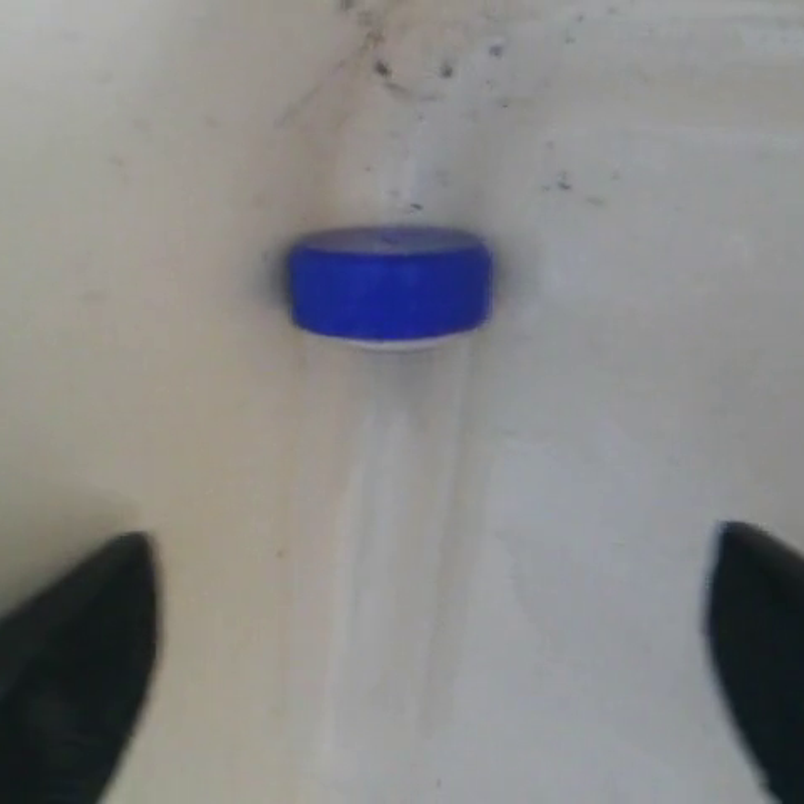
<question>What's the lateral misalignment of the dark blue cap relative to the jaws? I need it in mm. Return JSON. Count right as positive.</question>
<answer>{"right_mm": -9}</answer>
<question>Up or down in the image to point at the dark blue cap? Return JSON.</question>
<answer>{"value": "up"}</answer>
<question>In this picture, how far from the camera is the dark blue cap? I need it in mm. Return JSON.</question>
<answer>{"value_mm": 124}</answer>
